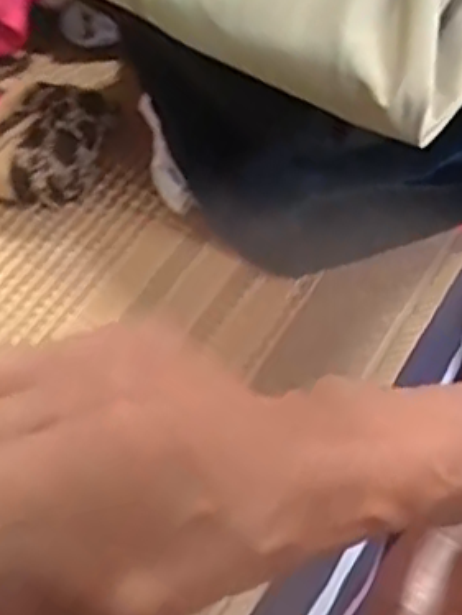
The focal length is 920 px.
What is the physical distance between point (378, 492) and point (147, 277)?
25.0 cm

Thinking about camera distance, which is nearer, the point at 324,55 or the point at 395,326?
the point at 324,55

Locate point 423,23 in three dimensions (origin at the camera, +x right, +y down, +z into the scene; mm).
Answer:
(75, -110, 348)

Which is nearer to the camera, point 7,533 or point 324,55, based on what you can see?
point 7,533

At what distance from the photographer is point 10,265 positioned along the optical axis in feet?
1.606

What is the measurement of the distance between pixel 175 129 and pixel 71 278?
0.096m

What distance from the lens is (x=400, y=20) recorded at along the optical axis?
0.347m

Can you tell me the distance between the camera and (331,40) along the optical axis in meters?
0.350

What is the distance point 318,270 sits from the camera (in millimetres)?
481

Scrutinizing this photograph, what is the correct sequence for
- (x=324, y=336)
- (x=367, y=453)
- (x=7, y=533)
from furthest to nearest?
(x=324, y=336) → (x=367, y=453) → (x=7, y=533)

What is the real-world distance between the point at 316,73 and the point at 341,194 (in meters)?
0.102

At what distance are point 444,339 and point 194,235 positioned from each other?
0.465 ft

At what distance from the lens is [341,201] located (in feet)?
1.489

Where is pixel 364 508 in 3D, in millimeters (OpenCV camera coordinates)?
(36, 55, 253)

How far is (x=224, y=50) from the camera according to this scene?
378mm

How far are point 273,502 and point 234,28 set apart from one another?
21.0 cm

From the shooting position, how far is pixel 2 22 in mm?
551

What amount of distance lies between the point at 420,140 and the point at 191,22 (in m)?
0.111

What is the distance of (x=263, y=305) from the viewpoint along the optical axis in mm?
468

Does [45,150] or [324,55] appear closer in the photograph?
[324,55]

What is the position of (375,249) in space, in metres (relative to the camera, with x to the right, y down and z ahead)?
(0.075, -0.030, 0.470)

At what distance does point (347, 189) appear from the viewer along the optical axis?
45.2 cm

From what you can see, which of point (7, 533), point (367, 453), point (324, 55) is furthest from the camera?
point (324, 55)
